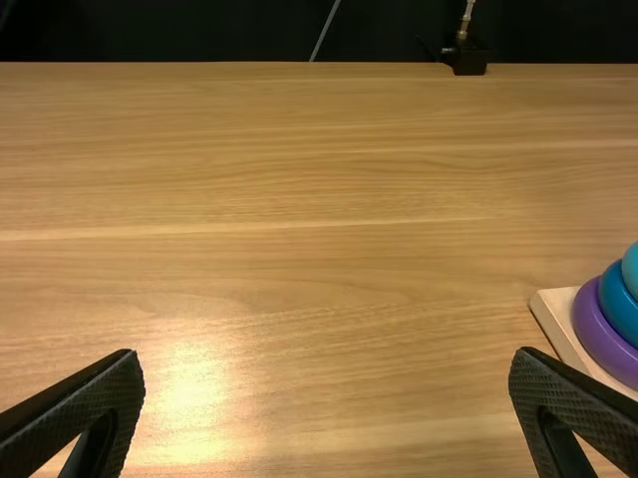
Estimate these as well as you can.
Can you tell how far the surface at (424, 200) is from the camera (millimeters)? 341 millimeters.
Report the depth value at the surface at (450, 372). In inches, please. 8.8 inches.
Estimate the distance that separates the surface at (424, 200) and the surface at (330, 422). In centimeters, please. 20.7 centimeters.
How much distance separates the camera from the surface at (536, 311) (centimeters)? 25.1 centimeters.
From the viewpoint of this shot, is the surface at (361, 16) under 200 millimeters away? No.
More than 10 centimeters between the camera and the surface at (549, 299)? Yes.
